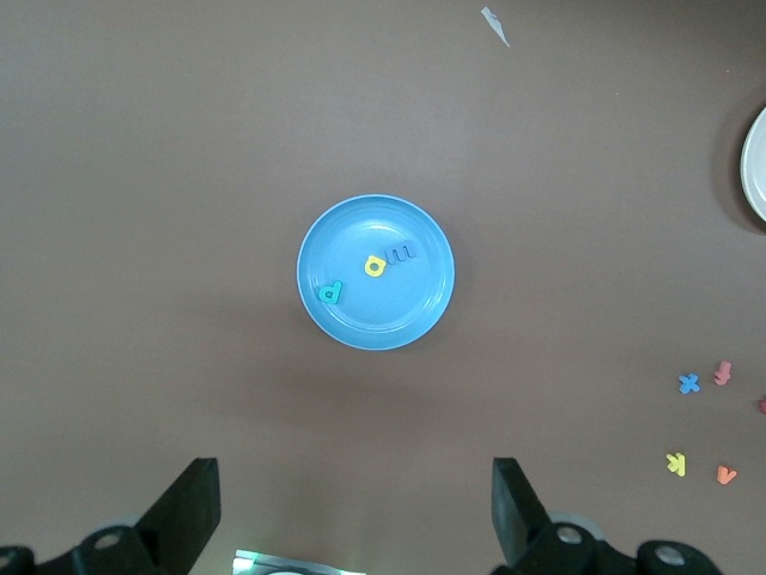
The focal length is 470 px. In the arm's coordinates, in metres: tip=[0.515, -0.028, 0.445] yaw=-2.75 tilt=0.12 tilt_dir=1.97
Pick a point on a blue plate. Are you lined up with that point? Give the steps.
Blue plate: pixel (376, 264)
Spot straight below the gripper: (378, 271)
Offset right in the image ≈ -0.002 m
Offset up in the image ≈ 0.009 m
Image right, in the arm's axes = (cos(yaw), sin(yaw)) = (cos(-2.75), sin(-2.75)) = (-0.924, -0.382)
Image up, in the arm's axes = (-sin(yaw), cos(yaw)) = (0.382, -0.924)
Move = offset right × image right + offset up × image up = -0.002 × (-0.924, -0.382) + 0.009 × (0.382, -0.924) = (0.005, -0.008) m
New position = tip + move = (0.515, -0.028) + (0.005, -0.008) = (0.520, -0.036) m
Distance to move = √(0.005² + (-0.008)²) = 0.009 m
Lined up (within 0.02 m)? 0.009 < 0.02, so yes
